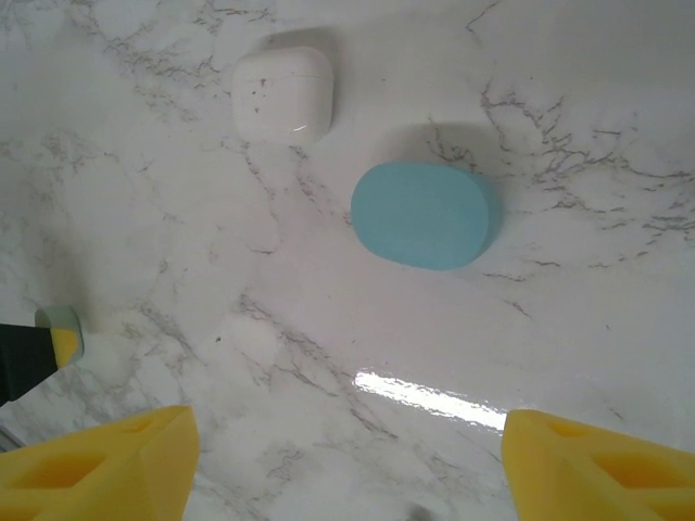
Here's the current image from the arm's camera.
Input: How far does the camera sit from the point at (648,254)? Use inches. Reply in plain English.
Output: It's 5.7 in away.
Input: Please estimate how far the point at (659,274) lies from the point at (288,119). Use inches. Reply in plain English.
Output: Looks like 6.4 in.
Input: which one is more distant the point at (215,468) or the point at (341,143)
Reply in plain English.
Output: The point at (215,468) is the farther one.
